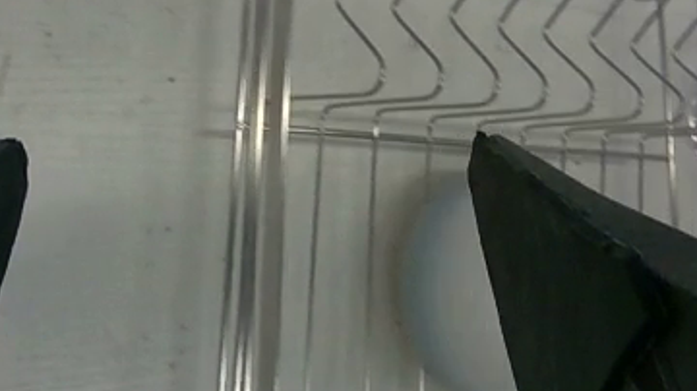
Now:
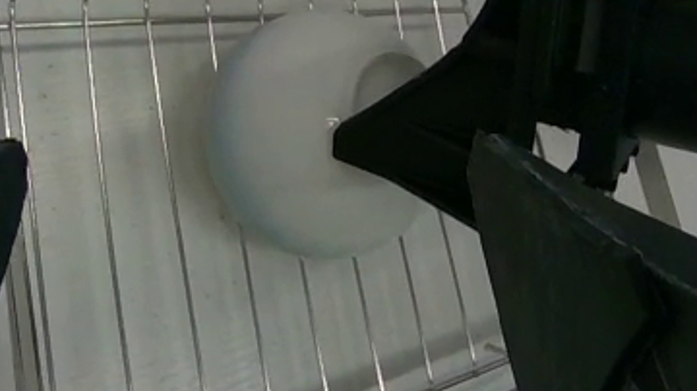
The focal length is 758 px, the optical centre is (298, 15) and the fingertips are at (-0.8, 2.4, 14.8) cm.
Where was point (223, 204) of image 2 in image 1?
[410, 336]
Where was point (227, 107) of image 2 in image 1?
[429, 243]
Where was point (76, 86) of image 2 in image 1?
[303, 194]
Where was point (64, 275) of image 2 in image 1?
[265, 372]
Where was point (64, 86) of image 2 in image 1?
[293, 192]
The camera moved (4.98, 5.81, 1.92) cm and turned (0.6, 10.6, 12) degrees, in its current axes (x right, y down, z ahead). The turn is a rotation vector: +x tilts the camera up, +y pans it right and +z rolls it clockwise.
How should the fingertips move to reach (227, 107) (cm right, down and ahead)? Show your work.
Same point in image 1: (429, 243)
Lens distortion: small
With the camera's turn undone = (429, 243) rotated by (-0.6, -10.6, -12) degrees = (333, 230)
Shift in y = 230 − 107 = 123 px
Pixels from centre = 230 − 15 = 215 px
Depth = (focal length × move down − pixels from centre × move ahead) / shift = (758 × 5.81 − 215 × 1.92) / 123 = (4403.98 − 412.8) / 123 = 3991.18 / 123 = 32.4 cm
Right of the camera = (x − centre x) × depth / focal length = (227 − 298) × 32.4 / 758 = -3.0 cm
Down from the camera = (y − centre y) × depth / focal length = (107 − 15) × 32.4 / 758 = 3.9 cm
From the fingertips = (right, down, depth) − fingertips = (-3.0, 3.9, 32.4) − (-0.8, 2.4, 14.8) = (-2.2, 1.5, 17.6) cm
Between the fingers? no
